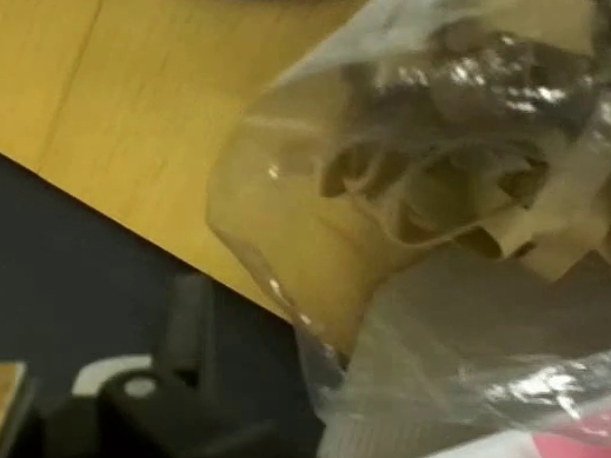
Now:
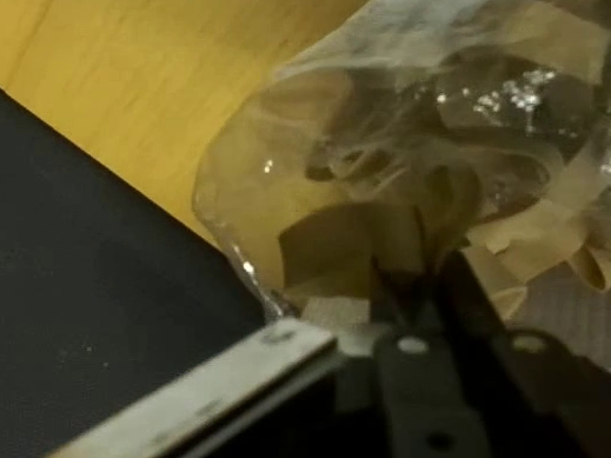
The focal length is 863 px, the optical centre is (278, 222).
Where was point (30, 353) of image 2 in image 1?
hidden
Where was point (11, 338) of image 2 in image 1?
hidden
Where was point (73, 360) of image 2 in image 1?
hidden
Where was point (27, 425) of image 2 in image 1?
out of view
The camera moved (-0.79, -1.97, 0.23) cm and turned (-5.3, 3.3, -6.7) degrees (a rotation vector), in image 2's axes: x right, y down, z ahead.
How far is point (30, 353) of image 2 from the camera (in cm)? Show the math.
In image 1: hidden, so can't triangulate
Estimated depth ≈ 50.2 cm
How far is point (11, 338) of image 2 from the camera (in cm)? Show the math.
In image 1: hidden, so can't triangulate
Estimated depth ≈ 50.0 cm
